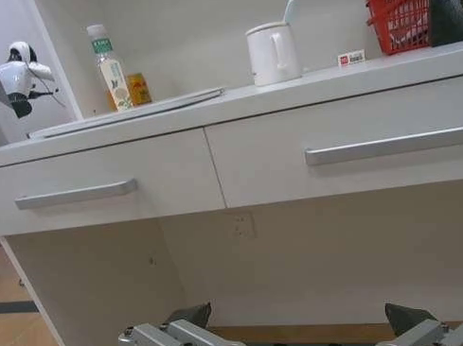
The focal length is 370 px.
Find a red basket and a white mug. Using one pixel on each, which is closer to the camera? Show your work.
Red basket: at (400, 17), depth ≈ 71.7 cm
White mug: at (273, 55), depth ≈ 62.4 cm
Depths: 62.4 < 71.7
Closer: white mug
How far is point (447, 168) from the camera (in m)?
0.443
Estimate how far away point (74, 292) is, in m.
0.822
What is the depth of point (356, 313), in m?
1.161
